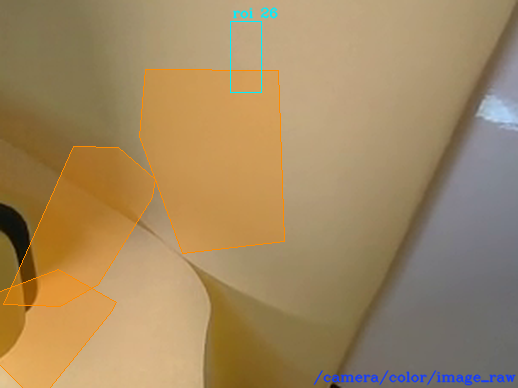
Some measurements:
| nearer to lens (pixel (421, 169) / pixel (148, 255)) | Pixel (421, 169) |
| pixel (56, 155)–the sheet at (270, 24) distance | 4.3 centimeters |
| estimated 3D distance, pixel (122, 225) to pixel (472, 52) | 5.5 centimeters |
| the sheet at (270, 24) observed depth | 8.7 centimeters |
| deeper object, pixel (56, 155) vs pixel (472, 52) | Pixel (56, 155) |
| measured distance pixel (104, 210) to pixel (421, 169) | 4.9 centimeters |
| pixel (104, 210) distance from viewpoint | 10.4 centimeters |
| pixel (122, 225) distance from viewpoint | 10.2 centimeters |
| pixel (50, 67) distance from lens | 10.7 centimeters |
